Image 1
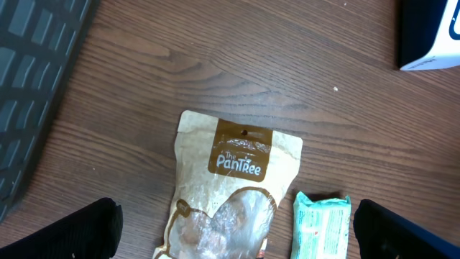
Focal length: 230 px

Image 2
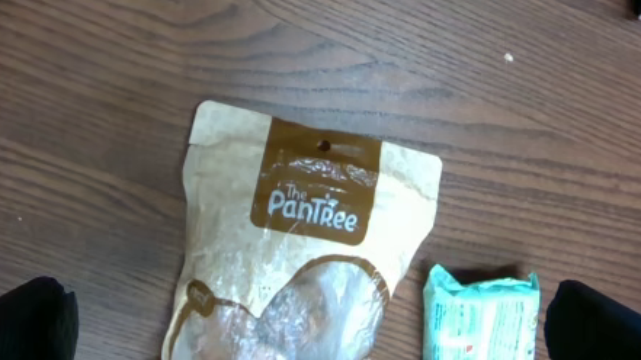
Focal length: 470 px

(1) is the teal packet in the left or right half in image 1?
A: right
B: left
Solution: A
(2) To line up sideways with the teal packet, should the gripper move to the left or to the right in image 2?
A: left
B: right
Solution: B
